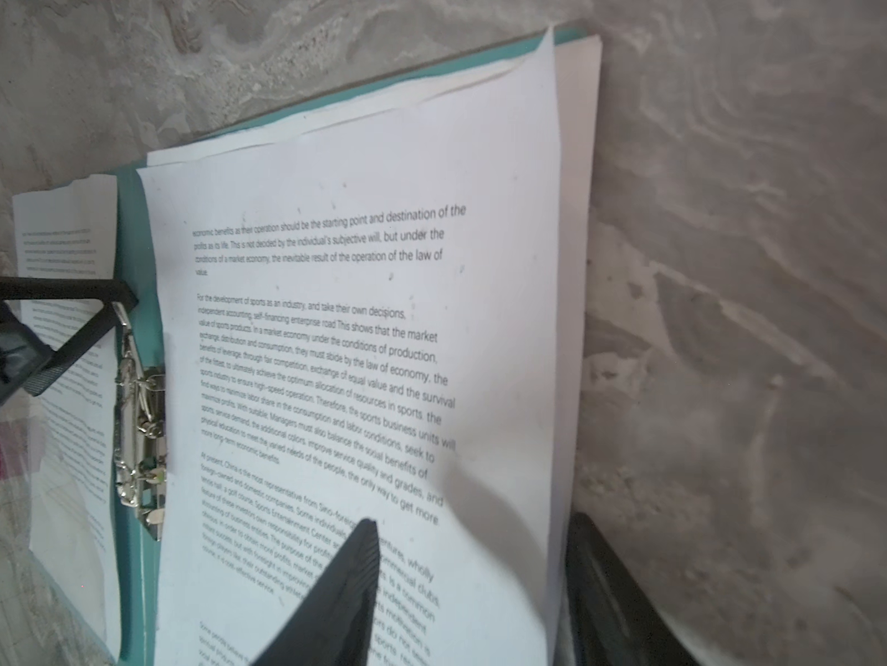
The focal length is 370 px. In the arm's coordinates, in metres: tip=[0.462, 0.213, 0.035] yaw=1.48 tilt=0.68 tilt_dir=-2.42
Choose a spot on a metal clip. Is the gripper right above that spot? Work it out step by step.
Metal clip: pixel (140, 454)
Spot straight below the gripper: (483, 515)
Gap right in the image ≈ -0.198 m
Gap up in the image ≈ -0.015 m, ignoring height (the point only appears above the landing spot because of the viewpoint)
Image right, in the arm's axes = (cos(yaw), sin(yaw)) = (cos(1.48), sin(1.48)) = (0.091, 0.996)
Image up, in the arm's axes = (-sin(yaw), cos(yaw)) = (-0.996, 0.091)
Move = gap right × image right + gap up × image up = -0.198 × (0.091, 0.996) + (-0.015) × (-0.996, 0.091) = (-0.003, -0.199) m
Goal = tip + move = (0.462, 0.213) + (-0.003, -0.199) = (0.459, 0.014) m
Distance to move = √((-0.003)² + (-0.199)²) = 0.199 m
Lined up (within 0.02 m)? 0.199 ≥ 0.02, so no
